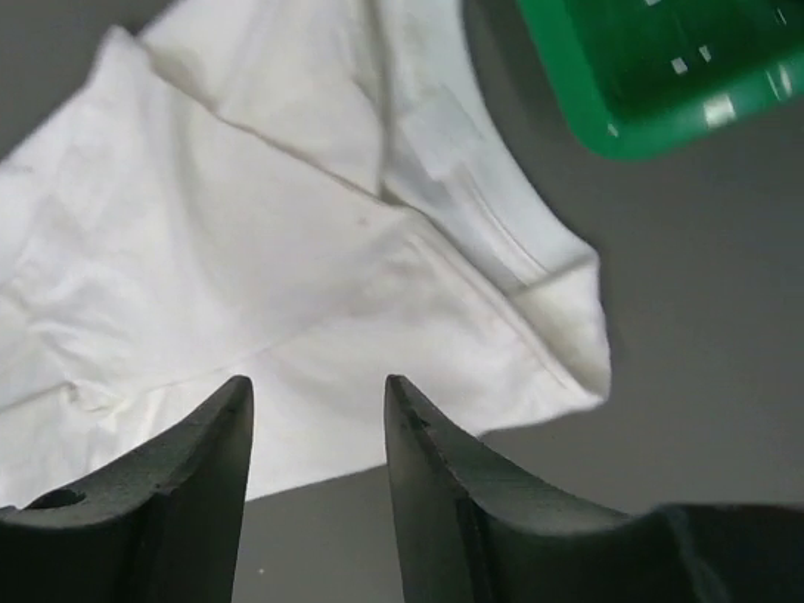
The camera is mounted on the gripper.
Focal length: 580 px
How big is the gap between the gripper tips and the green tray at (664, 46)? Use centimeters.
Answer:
approximately 18.2 centimeters
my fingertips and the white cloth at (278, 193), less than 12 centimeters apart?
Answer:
no
